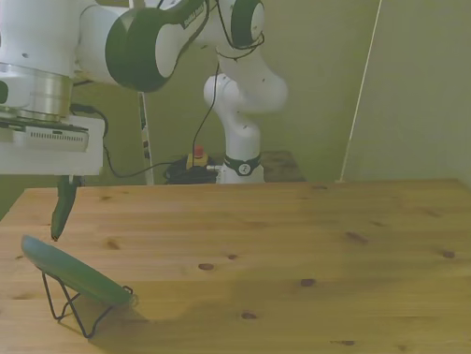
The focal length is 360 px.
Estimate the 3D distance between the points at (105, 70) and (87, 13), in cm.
7.1
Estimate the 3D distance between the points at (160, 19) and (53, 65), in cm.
13.6
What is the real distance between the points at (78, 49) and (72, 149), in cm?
12.5
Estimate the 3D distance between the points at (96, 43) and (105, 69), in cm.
3.1
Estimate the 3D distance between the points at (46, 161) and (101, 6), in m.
0.207
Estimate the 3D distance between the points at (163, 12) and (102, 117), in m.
0.161
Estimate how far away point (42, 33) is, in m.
0.396
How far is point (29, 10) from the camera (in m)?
0.384
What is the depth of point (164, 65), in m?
0.448
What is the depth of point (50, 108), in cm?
42.4
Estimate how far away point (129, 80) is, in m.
0.447
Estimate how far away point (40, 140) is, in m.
0.456
